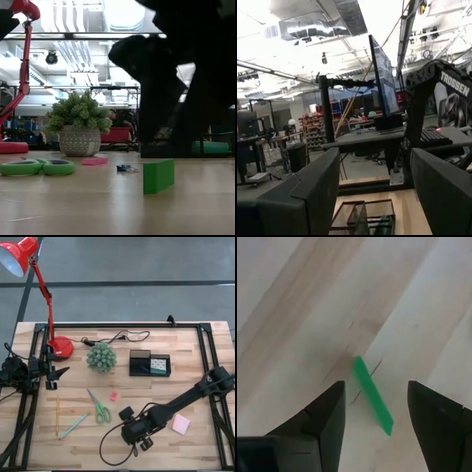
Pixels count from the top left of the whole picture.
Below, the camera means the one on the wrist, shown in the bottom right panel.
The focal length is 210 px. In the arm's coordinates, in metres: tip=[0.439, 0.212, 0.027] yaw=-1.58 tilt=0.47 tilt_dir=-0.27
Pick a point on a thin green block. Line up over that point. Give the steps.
Thin green block: at (371, 395)
Where the gripper would land: (372, 387)
Error right in the picture ≈ -0.001 m
Error up in the picture ≈ -0.005 m
Picture right, in the arm's axes = (cos(yaw), sin(yaw)) = (cos(-1.58), sin(-1.58)) = (-0.009, -1.000)
Picture up, in the arm's axes = (-sin(yaw), cos(yaw)) = (1.000, -0.009)
Move = error right * picture right + error up * picture up = -0.001 * (-0.009, -1.000) + (-0.005) * (1.000, -0.009) = (-0.005, 0.001) m
Target = tip + move = (0.439, 0.212) + (-0.005, 0.001) = (0.434, 0.213) m
Distance to move = sqrt((-0.005)^2 + 0.001^2) = 0.005 m
Already lined up (within 0.02 m)? 0.005 < 0.02, so yes
